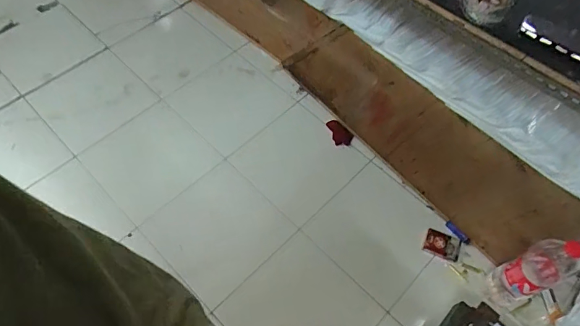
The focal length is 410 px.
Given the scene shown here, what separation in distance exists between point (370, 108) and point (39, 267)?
46.78 inches

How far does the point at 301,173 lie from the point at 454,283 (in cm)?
49.1

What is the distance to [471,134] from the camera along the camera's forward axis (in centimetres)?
124.0

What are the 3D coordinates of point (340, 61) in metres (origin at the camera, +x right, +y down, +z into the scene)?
(0.169, -0.340, 1.383)

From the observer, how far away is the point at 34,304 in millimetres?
191

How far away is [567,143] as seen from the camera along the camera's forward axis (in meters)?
1.177

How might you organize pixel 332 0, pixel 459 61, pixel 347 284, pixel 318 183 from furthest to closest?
pixel 332 0
pixel 459 61
pixel 318 183
pixel 347 284

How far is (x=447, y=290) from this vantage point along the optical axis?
40.65 inches

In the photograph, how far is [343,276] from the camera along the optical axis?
1036 millimetres

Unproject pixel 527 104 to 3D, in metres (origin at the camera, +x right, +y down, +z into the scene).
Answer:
(0.706, -0.173, 1.215)

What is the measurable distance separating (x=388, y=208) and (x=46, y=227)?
99.7 cm

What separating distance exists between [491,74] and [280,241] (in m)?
0.820

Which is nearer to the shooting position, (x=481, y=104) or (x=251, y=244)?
(x=251, y=244)

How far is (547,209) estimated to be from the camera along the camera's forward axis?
1133mm

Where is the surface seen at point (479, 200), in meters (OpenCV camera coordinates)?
(0.538, 0.106, 1.164)

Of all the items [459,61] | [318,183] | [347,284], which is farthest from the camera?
[459,61]

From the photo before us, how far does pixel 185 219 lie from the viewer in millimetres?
1035

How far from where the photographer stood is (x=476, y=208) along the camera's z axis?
1.156 m

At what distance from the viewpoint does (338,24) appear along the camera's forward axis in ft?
4.824

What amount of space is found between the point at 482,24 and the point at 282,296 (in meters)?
0.750

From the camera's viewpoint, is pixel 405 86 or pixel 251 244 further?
pixel 405 86

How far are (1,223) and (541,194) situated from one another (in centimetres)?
127.2
